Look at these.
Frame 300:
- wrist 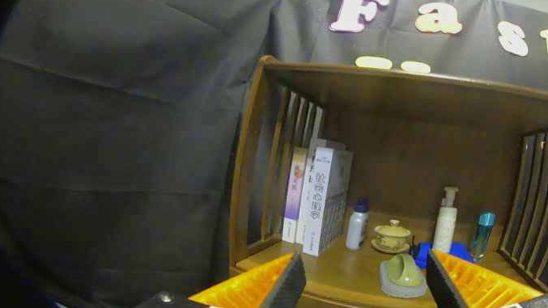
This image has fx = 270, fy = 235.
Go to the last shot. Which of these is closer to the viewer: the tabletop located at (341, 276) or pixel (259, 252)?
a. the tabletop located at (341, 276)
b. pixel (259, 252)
a

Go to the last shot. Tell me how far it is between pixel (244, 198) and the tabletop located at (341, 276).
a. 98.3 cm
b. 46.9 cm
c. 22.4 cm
c

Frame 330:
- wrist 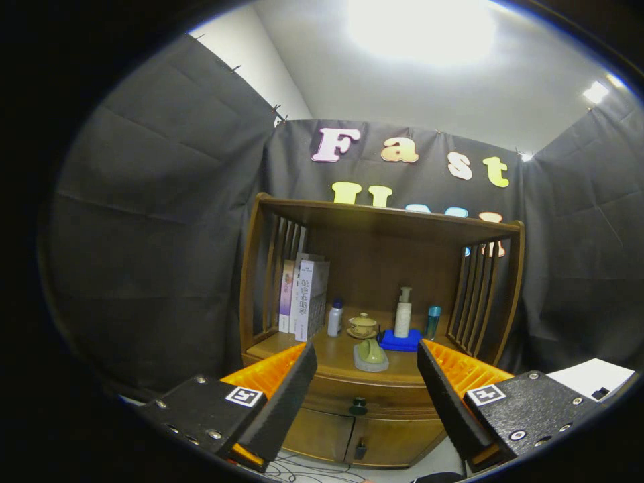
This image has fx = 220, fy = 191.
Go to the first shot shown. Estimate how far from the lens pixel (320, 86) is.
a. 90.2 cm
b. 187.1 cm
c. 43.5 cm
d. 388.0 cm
c

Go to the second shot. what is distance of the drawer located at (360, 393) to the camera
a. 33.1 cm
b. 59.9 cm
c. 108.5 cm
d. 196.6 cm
a

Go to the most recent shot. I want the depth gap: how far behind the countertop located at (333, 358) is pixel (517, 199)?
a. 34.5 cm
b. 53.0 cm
b

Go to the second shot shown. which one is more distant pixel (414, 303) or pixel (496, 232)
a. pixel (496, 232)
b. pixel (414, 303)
b

